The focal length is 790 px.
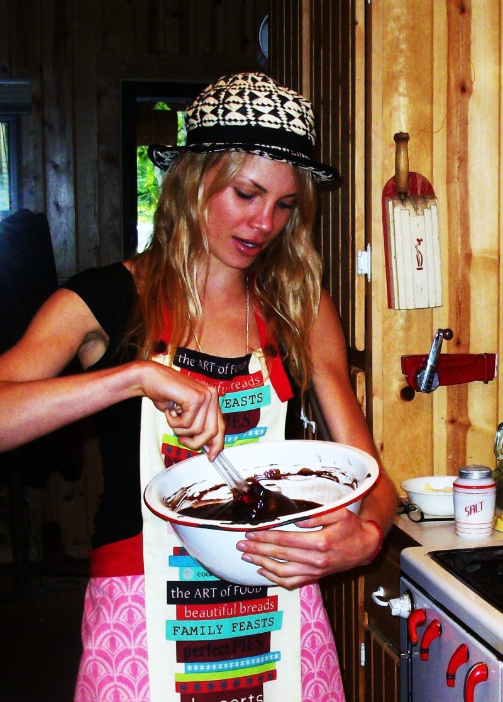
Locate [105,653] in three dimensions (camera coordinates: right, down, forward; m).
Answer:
(-0.23, 0.48, 1.27)

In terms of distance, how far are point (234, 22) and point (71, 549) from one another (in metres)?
2.80

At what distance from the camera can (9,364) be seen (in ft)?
3.96

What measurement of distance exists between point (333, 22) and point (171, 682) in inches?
64.0

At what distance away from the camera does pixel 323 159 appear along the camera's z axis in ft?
7.38

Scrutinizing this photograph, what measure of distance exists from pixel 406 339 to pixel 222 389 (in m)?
0.66

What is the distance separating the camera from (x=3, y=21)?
390 cm

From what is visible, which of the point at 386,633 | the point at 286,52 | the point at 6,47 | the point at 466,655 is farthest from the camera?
the point at 6,47

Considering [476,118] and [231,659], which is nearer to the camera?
[231,659]

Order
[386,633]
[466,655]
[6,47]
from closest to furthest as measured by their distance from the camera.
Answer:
[466,655] → [386,633] → [6,47]

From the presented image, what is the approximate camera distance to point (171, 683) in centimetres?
128

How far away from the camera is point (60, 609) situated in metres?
3.56

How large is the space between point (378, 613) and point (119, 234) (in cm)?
263

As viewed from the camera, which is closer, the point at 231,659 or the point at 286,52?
the point at 231,659

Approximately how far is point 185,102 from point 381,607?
3.00m

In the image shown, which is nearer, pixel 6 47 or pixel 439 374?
pixel 439 374

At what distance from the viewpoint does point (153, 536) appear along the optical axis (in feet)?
4.29

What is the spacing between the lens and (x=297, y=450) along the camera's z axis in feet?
4.36

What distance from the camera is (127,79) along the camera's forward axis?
13.0 ft

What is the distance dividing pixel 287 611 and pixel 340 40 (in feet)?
4.57

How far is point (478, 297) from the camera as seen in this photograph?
190cm

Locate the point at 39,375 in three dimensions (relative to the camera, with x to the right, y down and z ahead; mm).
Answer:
(-327, 37, 1227)

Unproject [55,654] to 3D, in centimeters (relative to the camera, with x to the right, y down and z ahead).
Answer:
(-78, 121, 317)
